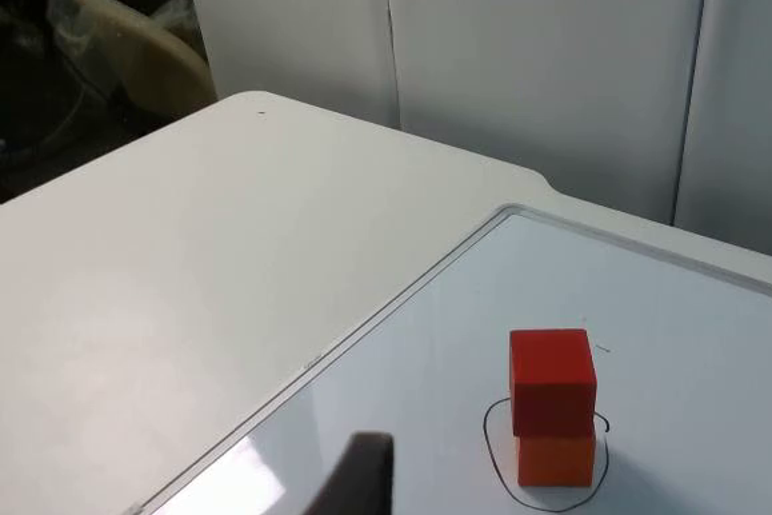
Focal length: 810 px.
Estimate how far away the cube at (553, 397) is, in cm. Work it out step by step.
Real span ≈ 6.8 cm
Edge pixels: (553, 330), (553, 436)
Span in pixels = 436 - 330 = 106 px
Distance from the camera = focal length · real span / span in pixels = 810 · 6.8 / 106 = 52.0 cm
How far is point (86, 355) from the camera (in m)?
0.70
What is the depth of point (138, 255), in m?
0.83
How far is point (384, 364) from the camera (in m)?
0.67
